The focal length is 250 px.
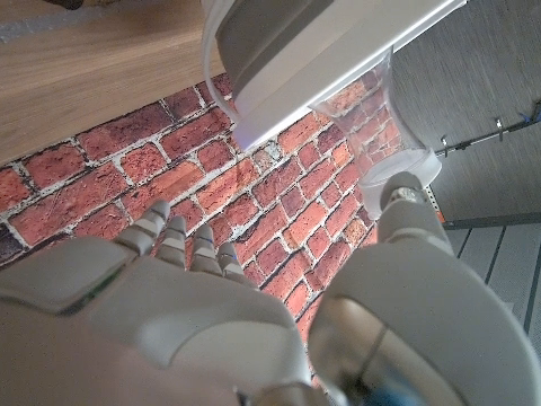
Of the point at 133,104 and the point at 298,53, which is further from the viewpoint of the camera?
the point at 133,104

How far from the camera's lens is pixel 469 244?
194.6 centimetres

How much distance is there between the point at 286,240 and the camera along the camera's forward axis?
678 millimetres

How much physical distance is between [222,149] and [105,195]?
10.89 inches

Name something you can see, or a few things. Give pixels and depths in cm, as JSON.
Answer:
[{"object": "bucket", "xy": [313, 46], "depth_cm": 16.9}, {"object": "bottle", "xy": [387, 107], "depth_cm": 22.5}]

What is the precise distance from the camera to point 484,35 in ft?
5.073

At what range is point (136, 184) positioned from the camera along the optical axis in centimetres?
50.2

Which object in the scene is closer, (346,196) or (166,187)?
(166,187)

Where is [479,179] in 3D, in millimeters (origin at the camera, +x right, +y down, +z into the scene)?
(1444, -144, 1882)

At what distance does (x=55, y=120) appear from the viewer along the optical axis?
1.214 ft

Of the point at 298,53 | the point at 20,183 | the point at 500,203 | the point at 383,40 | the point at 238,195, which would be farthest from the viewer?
the point at 500,203

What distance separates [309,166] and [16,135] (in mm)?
657

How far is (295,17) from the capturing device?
0.560 ft

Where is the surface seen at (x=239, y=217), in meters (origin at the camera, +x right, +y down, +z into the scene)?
(-0.079, 0.033, 0.616)

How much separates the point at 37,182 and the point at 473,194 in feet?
7.951

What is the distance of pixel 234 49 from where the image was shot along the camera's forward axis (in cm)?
20.1

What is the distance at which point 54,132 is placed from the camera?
15.61 inches

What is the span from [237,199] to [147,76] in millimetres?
305
